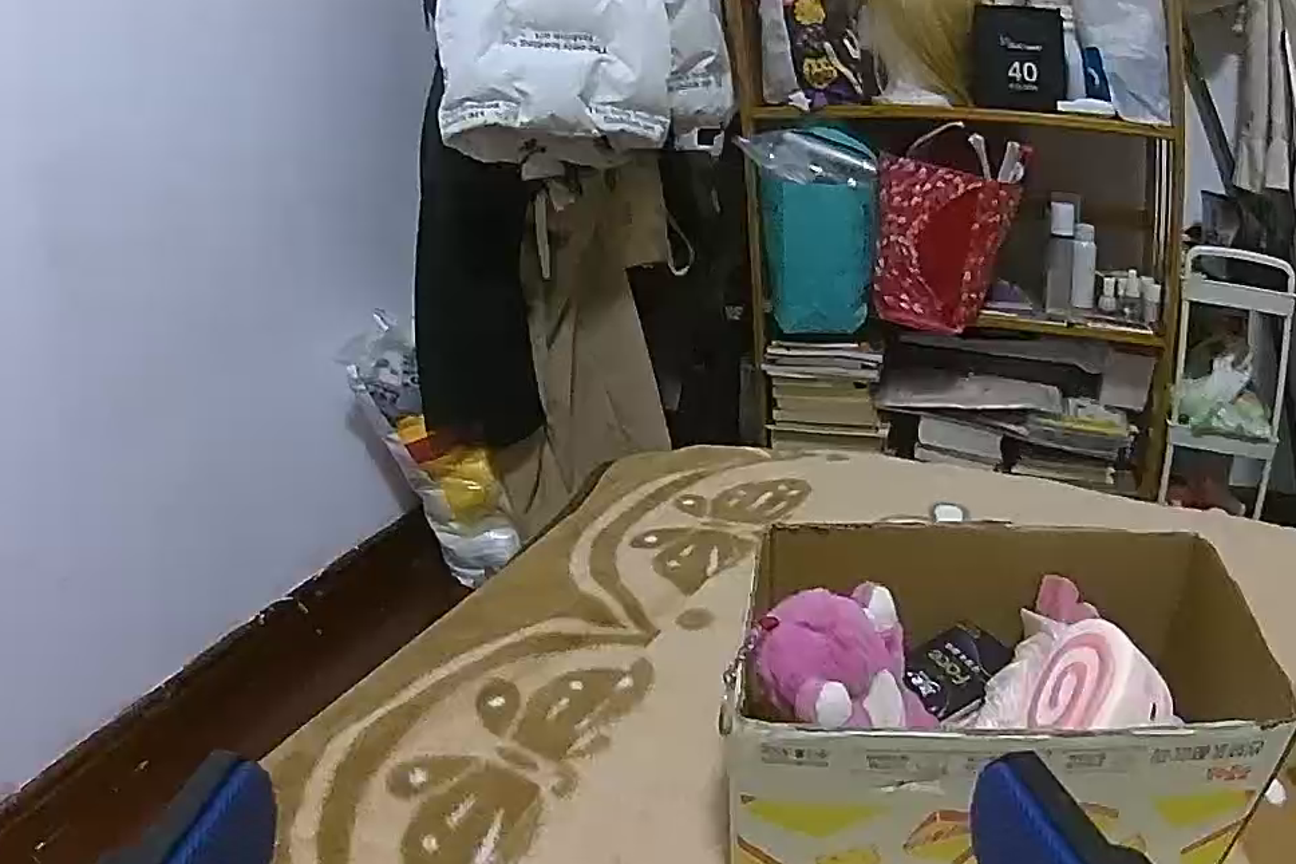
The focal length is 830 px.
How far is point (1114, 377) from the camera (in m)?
1.174
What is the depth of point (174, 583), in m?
1.098
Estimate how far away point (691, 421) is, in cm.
141.2
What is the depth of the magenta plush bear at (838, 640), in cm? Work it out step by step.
True span ~ 5.0 cm
Opposite edges: (833, 593), (849, 727)
Span in pixels = sqrt((849 - 833)**2 + (727 - 593)**2) = 135 px
Depth = focal length * true span / span in pixels = 830 * 5.0 / 135 = 30.7 cm
